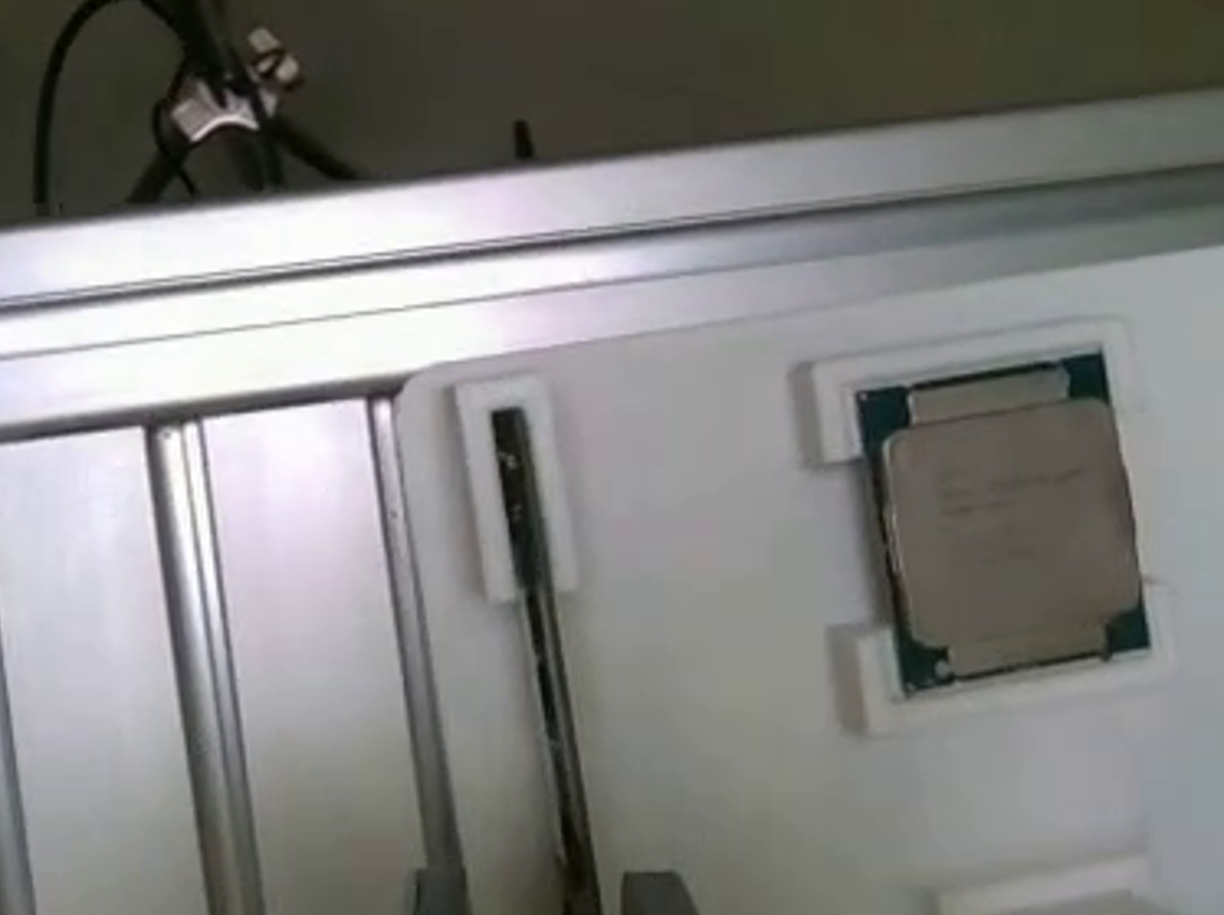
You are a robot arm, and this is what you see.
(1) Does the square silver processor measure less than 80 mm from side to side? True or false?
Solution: true
